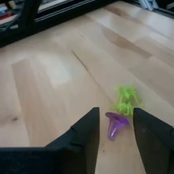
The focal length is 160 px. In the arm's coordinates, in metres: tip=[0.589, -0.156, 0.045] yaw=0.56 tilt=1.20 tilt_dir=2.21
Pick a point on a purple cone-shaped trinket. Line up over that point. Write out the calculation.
Purple cone-shaped trinket: at (114, 124)
Spot straight below the gripper: (123, 143)
Offset right in the image ≈ -0.006 m
Offset up in the image ≈ 0.019 m
Image right, in the arm's axes = (cos(yaw), sin(yaw)) = (cos(0.56), sin(0.56)) = (0.847, 0.531)
Image up, in the arm's axes = (-sin(yaw), cos(yaw)) = (-0.531, 0.847)
Move = offset right · image right + offset up · image up = -0.006 · (0.847, 0.531) + 0.019 · (-0.531, 0.847) = (-0.015, 0.013) m
Goal = tip + move = (0.589, -0.156) + (-0.015, 0.013) = (0.574, -0.143) m
Length of the move = √((-0.015)² + 0.013²) = 0.01985 m
Lined up already (within 0.02 m)? 0.01985 < 0.02, so yes
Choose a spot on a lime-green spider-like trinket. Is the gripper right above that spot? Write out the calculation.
Lime-green spider-like trinket: at (126, 98)
Spot straight below the gripper: (123, 143)
Offset right in the image ≈ 0.008 m
Offset up in the image ≈ 0.043 m
Image right, in the arm's axes = (cos(yaw), sin(yaw)) = (cos(0.56), sin(0.56)) = (0.847, 0.531)
Image up, in the arm's axes = (-sin(yaw), cos(yaw)) = (-0.531, 0.847)
Move = offset right · image right + offset up · image up = 0.008 · (0.847, 0.531) + 0.043 · (-0.531, 0.847) = (-0.016, 0.041) m
Goal = tip + move = (0.589, -0.156) + (-0.016, 0.041) = (0.573, -0.115) m
Length of the move = √((-0.016)² + 0.041²) = 0.044 m
Lined up (within 0.02 m)? 0.044 ≥ 0.02, so no
